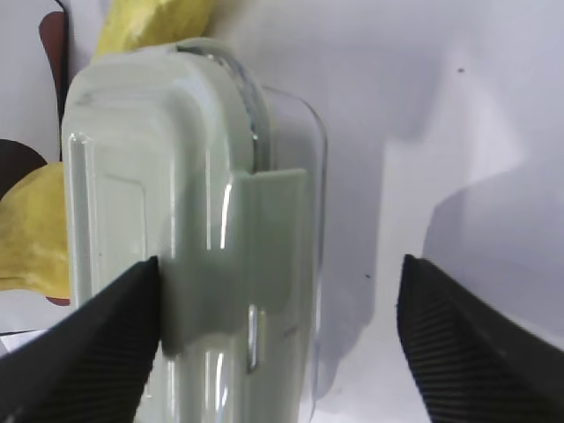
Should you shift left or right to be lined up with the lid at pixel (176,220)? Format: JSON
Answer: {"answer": "left"}
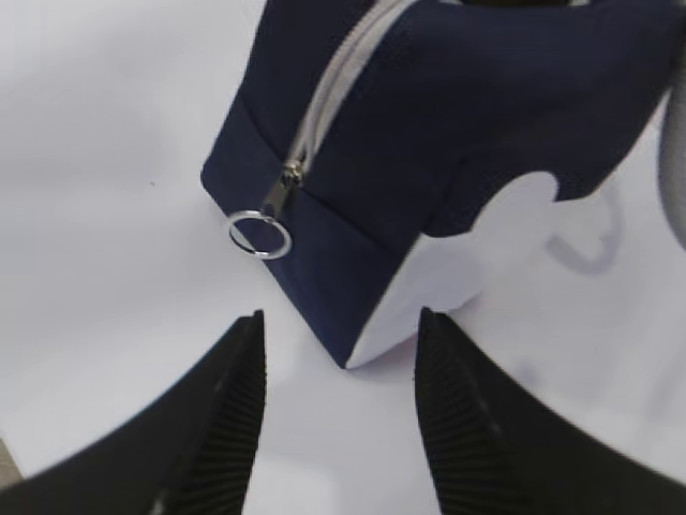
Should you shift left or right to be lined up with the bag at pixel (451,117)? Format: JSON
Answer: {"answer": "right"}
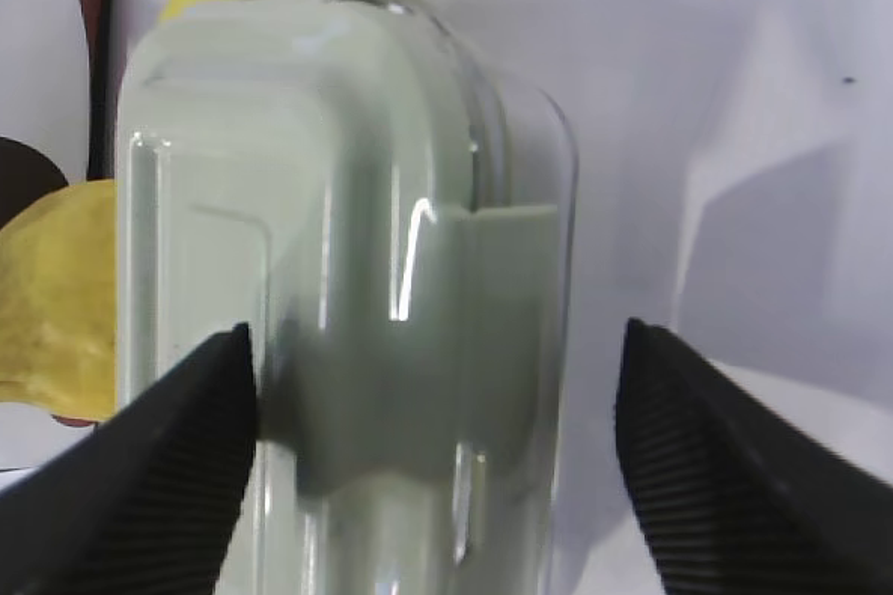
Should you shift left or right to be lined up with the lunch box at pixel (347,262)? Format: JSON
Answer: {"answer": "left"}
